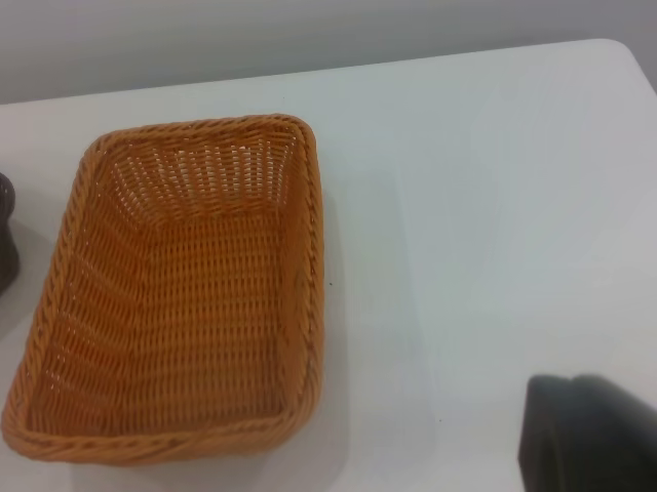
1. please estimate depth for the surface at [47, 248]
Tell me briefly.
Depth: 60 centimetres.
